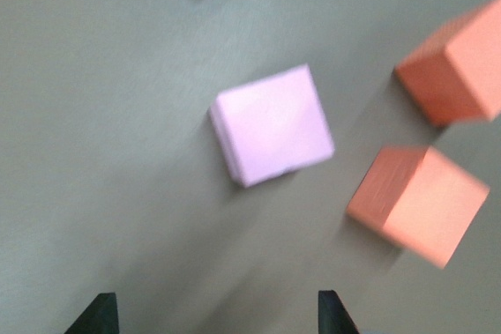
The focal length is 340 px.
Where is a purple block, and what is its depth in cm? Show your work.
Pixel: (269, 121)
Edge pixels: (256, 81), (286, 172)
Apparent span = sqrt((286 - 256)**2 + (172 - 81)**2) = 96 px
True span ~ 6.1 cm
Depth = focal length * true span / apparent span = 340 * 6.1 / 96 = 21.6 cm
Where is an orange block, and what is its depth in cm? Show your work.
Pixel: (414, 196)
Edge pixels: (393, 241), (444, 156)
Apparent span = sqrt((444 - 393)**2 + (241 - 156)**2) = 99 px
True span ~ 7.0 cm
Depth = focal length * true span / apparent span = 340 * 7.0 / 99 = 24.0 cm
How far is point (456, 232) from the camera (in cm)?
24.7
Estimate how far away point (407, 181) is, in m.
0.240
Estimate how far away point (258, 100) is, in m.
0.215
